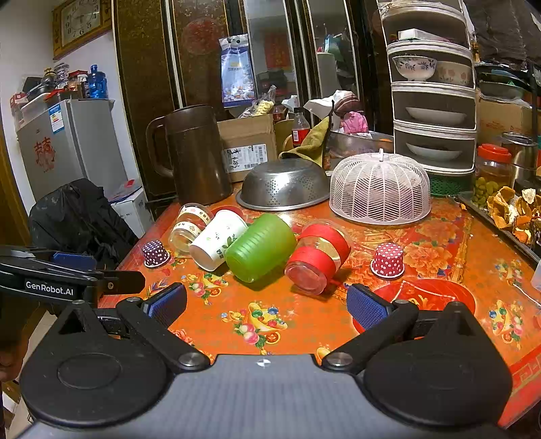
**Question:** what is distance of point (291, 128) to the camera
**Answer:** The image puts point (291, 128) at a depth of 75.0 cm.

**Question:** what is distance of point (395, 267) to the camera
**Answer:** The image puts point (395, 267) at a depth of 29.4 cm.

**Question:** what is distance of point (248, 15) to the camera
**Answer:** The image puts point (248, 15) at a depth of 89.5 cm.

**Question:** what is distance of point (392, 223) to the camera
**Answer:** The image puts point (392, 223) at a depth of 40.5 cm.

**Question:** what is distance of point (103, 281) to the camera
**Answer:** The image puts point (103, 281) at a depth of 14.6 cm.

